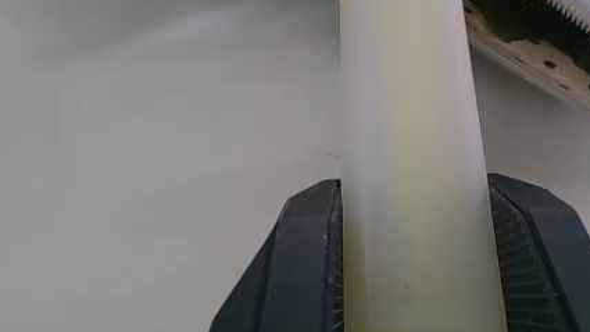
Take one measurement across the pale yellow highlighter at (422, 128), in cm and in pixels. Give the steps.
Actual size ≈ 2.3 cm
Edges: (347, 131), (479, 127)
Size in pixels = √((479 - 347)² + (131 - 127)²) = 132 px
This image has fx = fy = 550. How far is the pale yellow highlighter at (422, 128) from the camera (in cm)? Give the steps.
Depth = focal length × actual size / size in pixels = 550 × 2.3 / 132 = 9.6 cm
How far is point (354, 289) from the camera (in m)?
0.081
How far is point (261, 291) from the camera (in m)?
0.066
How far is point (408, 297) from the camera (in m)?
0.080
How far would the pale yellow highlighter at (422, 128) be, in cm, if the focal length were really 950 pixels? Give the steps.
Depth = focal length × actual size / size in pixels = 950 × 2.3 / 132 = 16.6 cm
